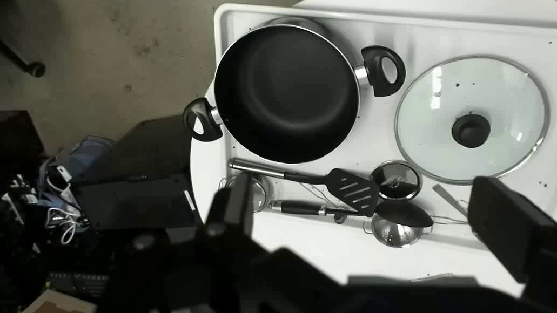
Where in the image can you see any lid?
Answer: (479, 90)
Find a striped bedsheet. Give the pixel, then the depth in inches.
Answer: no striped bedsheet in view
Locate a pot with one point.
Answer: (287, 93)
